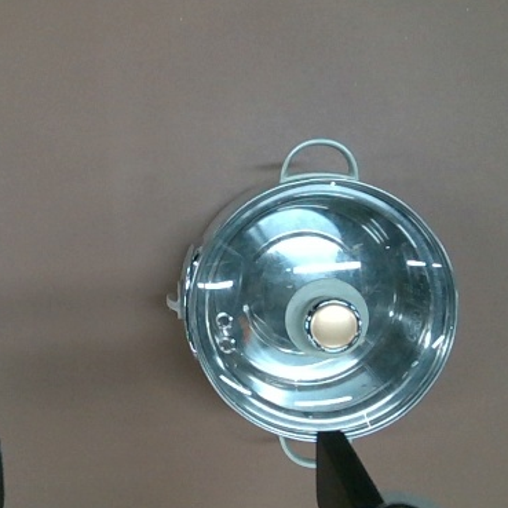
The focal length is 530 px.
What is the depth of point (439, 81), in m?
0.583
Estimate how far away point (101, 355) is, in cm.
62.5
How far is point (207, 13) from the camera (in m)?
0.590
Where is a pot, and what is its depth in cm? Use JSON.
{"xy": [321, 320], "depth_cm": 43.2}
